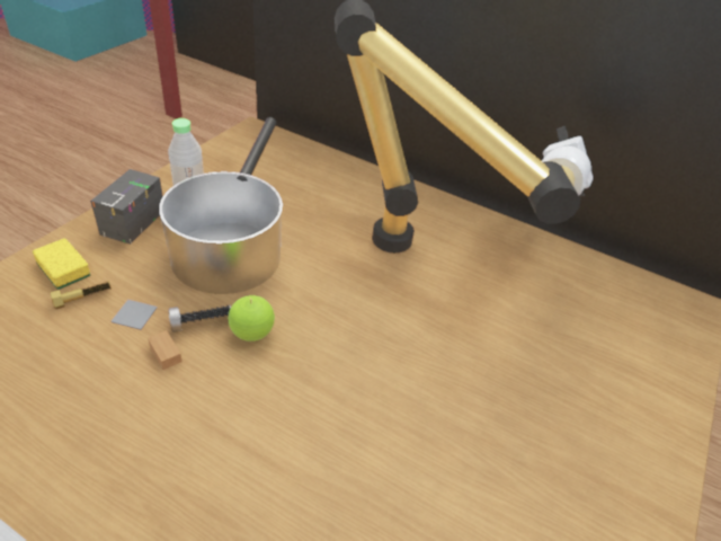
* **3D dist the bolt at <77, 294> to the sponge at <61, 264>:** 71 mm.
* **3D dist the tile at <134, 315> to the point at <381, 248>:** 448 mm.
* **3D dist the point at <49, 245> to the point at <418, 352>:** 650 mm.
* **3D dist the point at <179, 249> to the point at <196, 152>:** 220 mm.
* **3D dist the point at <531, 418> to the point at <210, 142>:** 923 mm.
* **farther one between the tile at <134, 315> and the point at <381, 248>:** The point at <381, 248>.
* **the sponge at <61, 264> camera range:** 966 mm.
